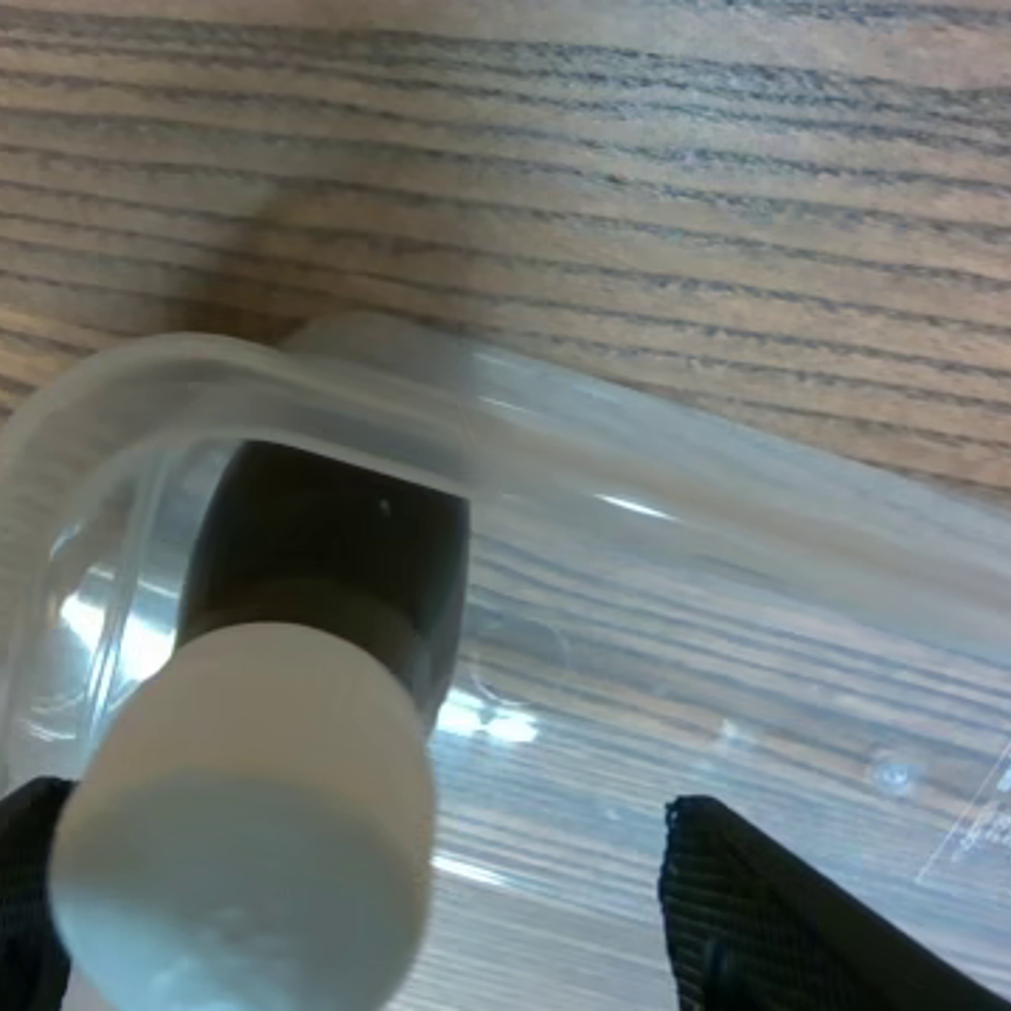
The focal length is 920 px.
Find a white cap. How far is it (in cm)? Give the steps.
Location: (240, 866)
Opposite edges: (63, 817), (433, 817)
Size in the image = 433 − 63 = 370 px
Actual size ≈ 2.8 cm
Distance = focal length × actual size ÷ size in the image = 920 × 2.8 ÷ 370 = 7.0 cm
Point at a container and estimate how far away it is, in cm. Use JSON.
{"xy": [776, 633], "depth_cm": 18.3}
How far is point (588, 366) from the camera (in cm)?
16.7
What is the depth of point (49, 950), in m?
0.09
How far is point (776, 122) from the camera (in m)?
0.15
